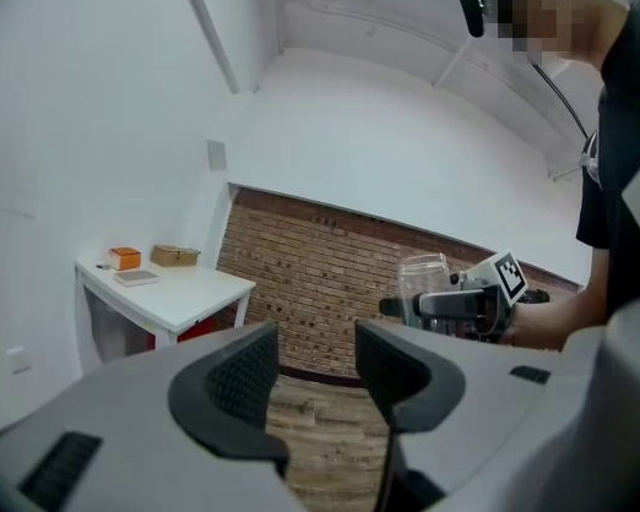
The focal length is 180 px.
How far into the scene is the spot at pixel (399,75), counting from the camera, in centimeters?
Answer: Depth: 127.4 centimeters.
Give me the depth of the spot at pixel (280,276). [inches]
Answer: Estimated at 55.3 inches.
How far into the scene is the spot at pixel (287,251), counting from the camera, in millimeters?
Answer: Somewhere near 1405 millimeters.
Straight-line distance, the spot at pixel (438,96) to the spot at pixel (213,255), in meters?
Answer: Looks like 2.607 meters.
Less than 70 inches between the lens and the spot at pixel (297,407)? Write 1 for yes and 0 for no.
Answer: 1
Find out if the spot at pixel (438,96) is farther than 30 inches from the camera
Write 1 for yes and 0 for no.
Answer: 1
